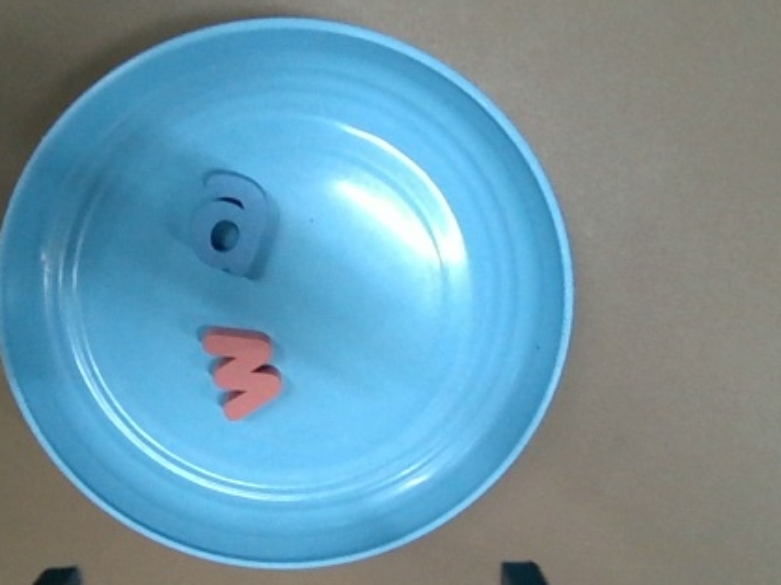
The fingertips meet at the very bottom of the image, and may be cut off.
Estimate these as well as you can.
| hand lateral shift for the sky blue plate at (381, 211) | 2.6 centimeters to the right |
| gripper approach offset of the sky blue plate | 10.3 centimeters |
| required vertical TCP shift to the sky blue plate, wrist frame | 8.4 centimeters up |
